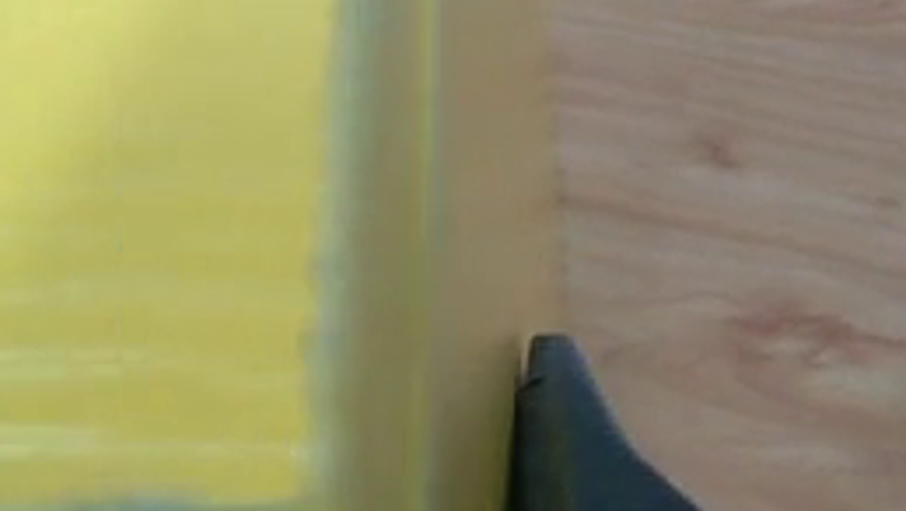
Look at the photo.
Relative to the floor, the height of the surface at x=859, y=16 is 0 millimeters.
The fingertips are 247 millimeters off the floor.
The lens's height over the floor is 383 millimeters.
